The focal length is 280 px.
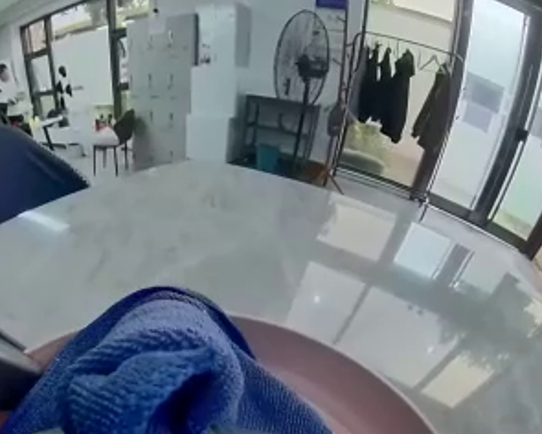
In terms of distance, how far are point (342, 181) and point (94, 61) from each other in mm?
3918

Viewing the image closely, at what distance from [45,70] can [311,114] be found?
182.33 inches

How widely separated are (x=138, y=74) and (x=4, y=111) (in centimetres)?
237.7

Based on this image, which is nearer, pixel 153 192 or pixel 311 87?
pixel 153 192

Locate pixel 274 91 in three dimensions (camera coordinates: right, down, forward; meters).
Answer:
(0.092, -1.318, 3.062)

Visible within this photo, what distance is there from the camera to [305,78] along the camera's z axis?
2.154 meters

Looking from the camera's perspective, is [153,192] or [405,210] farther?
[405,210]

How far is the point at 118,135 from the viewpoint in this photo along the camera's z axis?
9.501 feet

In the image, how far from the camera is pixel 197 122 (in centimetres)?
294.8

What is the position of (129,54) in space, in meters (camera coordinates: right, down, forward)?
(-1.433, -1.979, 2.880)

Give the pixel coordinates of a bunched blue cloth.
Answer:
[149, 390]

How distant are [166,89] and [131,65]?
1.845ft

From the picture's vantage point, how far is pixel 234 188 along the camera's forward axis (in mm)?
417

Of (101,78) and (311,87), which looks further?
(101,78)

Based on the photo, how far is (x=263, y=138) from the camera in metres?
3.142

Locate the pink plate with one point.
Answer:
(388,412)

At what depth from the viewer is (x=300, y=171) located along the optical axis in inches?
120.56

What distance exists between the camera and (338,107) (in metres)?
2.561

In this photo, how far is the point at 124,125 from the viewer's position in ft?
9.709
